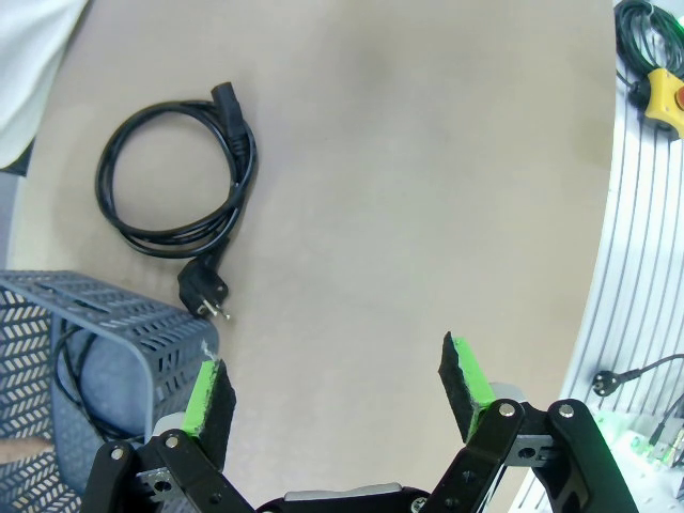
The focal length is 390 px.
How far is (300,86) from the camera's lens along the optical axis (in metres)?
0.306

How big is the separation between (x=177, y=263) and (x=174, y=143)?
0.108 m

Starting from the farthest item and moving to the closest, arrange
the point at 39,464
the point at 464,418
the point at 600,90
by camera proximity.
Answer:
the point at 39,464 > the point at 600,90 > the point at 464,418

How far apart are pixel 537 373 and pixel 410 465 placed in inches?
5.44

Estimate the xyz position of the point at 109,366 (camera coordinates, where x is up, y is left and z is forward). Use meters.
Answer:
(-0.103, 0.233, 0.328)

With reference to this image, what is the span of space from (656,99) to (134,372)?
70.6 centimetres

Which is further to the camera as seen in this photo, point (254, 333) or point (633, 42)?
point (633, 42)

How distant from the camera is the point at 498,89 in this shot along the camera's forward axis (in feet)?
0.959

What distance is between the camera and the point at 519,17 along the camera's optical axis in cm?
28.6

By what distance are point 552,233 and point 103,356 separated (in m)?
0.433

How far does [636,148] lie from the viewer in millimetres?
416

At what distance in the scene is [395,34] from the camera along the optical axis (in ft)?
0.974

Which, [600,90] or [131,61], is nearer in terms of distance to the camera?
[600,90]

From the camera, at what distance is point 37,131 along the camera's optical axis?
13.06 inches

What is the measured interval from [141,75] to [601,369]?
0.651 m

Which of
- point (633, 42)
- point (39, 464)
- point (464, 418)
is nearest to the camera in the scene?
point (464, 418)

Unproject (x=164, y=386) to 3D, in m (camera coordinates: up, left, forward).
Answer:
(-0.076, 0.110, 0.212)

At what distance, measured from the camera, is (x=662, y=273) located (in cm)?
41.7

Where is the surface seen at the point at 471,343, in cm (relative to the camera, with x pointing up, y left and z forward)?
(-6.7, -10.6, 30.4)

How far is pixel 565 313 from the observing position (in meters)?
0.296

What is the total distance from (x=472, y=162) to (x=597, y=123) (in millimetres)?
136

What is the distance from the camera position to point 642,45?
378 millimetres
